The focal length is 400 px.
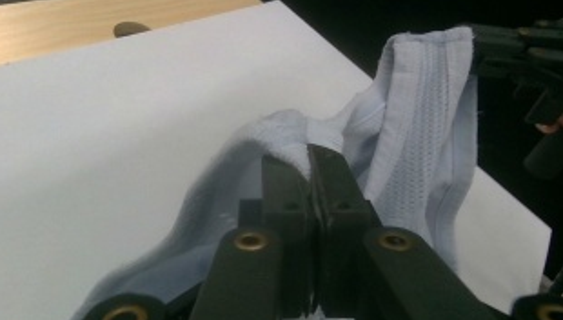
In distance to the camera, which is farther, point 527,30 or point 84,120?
point 84,120

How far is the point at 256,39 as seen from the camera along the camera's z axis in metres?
0.516

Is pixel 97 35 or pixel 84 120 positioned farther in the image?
pixel 97 35

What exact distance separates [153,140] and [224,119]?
0.081 metres

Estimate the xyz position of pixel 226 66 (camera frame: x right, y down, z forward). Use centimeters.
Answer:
(-6.5, -10.8, 45.3)

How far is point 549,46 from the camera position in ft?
0.816

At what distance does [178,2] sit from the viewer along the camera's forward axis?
1.728ft

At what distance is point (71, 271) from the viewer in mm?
251

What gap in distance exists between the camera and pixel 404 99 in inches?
8.45

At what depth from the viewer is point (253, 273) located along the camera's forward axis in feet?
0.208

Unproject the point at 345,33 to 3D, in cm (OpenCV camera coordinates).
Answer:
(16.3, -32.2, 100.8)

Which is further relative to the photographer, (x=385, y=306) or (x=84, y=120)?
(x=84, y=120)

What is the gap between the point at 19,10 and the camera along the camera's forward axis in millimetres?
394

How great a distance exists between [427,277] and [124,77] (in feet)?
1.219

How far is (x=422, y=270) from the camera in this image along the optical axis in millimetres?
64

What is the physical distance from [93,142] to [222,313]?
0.301 metres

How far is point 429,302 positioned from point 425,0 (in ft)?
3.057

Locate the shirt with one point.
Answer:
[411, 128]
